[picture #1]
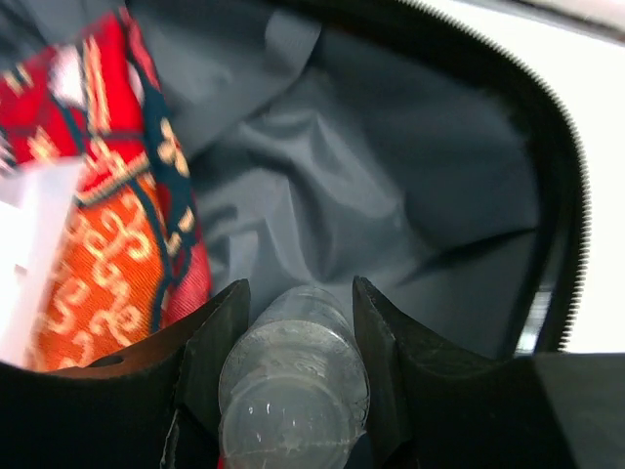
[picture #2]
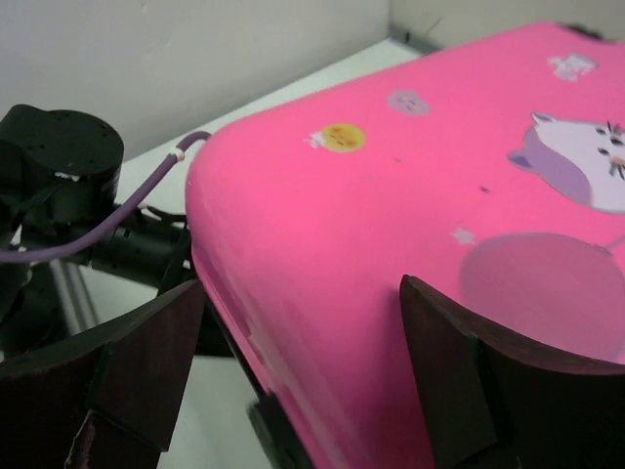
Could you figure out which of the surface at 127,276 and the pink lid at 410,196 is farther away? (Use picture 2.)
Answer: The surface at 127,276 is more distant.
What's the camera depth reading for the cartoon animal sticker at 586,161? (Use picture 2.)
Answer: Maybe 20.6 cm.
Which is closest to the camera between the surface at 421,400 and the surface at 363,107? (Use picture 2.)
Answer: It looks like the surface at 421,400 is nearer.
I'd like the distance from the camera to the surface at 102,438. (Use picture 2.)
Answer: About 7.9 cm from the camera.
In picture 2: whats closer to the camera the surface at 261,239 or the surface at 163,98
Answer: The surface at 261,239, I think.
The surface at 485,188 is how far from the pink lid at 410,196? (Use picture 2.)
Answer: Roughly 3.9 cm.
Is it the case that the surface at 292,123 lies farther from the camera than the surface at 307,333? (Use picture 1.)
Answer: Yes
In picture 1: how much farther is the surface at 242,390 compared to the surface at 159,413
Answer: Roughly 2.5 cm.
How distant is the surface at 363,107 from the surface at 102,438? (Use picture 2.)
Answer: Just about 20.1 cm.
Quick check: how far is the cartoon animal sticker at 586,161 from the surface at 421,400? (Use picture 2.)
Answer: Roughly 16.8 cm.
